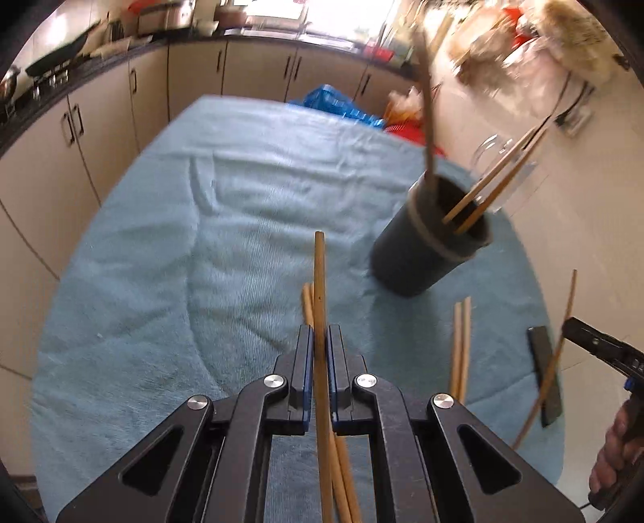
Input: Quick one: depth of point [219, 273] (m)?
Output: 0.197 meters
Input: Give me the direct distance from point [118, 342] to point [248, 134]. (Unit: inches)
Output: 12.5 inches
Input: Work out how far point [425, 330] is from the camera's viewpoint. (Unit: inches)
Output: 8.8 inches
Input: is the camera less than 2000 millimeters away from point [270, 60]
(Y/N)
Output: Y
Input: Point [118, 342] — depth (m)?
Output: 0.138 meters
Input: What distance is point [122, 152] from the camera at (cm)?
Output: 79.5 centimeters
